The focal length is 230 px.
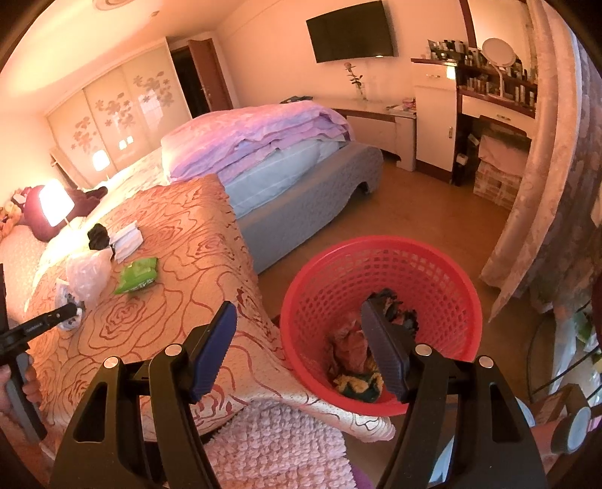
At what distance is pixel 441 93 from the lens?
884mm

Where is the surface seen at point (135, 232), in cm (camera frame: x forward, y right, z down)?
(31.3, -26.9, -2.5)

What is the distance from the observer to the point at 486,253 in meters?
0.806

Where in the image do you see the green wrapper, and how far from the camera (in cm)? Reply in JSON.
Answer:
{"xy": [137, 277], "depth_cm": 21.6}

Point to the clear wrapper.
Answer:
(64, 301)

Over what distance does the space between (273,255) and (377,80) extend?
1742mm

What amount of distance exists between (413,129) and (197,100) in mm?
3382

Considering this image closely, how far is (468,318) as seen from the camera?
178 mm

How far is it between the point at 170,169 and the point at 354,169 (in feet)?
2.759

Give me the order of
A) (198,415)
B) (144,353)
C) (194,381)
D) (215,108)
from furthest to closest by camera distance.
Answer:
(215,108) → (144,353) → (198,415) → (194,381)

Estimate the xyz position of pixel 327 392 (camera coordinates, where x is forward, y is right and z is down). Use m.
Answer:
(0.162, 0.023, 0.118)

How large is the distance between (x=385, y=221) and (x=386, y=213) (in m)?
0.074

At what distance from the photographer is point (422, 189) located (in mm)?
1245

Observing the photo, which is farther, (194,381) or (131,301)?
(131,301)

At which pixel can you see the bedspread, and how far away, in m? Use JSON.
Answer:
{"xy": [188, 241], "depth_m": 0.273}

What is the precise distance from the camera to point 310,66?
1.962 m

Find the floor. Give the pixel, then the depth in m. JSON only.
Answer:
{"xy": [414, 211], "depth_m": 1.119}

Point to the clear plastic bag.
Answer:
[88, 275]

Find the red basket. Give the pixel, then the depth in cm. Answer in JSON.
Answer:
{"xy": [444, 286], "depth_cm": 23.0}

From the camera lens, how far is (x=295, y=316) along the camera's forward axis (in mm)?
235

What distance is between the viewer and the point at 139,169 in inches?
58.34

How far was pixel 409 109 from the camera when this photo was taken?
46.72 inches

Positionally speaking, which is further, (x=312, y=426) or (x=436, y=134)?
(x=436, y=134)
